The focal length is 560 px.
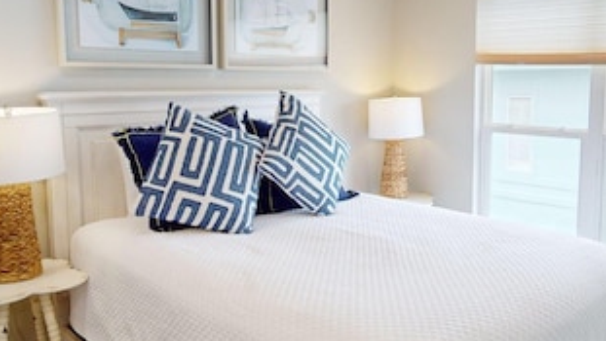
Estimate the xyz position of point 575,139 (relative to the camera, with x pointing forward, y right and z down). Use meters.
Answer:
(3.16, 1.62, -0.18)

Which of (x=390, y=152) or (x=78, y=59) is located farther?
(x=390, y=152)

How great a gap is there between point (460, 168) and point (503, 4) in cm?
110

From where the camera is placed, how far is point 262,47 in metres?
3.37

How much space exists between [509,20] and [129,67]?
2.21m

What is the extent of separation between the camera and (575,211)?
322 cm

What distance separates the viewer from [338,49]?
376 centimetres

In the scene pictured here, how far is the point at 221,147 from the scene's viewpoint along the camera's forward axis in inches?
98.3

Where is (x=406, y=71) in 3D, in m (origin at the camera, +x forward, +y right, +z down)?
(3.98, 0.76, -0.72)

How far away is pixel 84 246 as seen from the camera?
2516 millimetres

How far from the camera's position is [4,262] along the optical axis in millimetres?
2368

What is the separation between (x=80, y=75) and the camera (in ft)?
9.20

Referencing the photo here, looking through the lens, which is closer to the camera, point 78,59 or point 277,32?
point 78,59

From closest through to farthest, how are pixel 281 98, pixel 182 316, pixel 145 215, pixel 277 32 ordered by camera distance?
pixel 182 316, pixel 145 215, pixel 281 98, pixel 277 32

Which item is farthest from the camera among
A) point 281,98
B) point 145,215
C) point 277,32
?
point 277,32

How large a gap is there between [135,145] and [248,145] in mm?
520

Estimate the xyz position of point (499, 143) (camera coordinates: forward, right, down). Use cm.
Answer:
(359, 131, -18)

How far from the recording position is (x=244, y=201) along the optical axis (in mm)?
2431

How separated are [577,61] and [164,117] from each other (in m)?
2.29

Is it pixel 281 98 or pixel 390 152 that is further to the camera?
pixel 390 152

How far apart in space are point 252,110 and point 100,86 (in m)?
0.82

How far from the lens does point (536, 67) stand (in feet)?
10.8

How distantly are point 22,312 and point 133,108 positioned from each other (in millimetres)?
1044
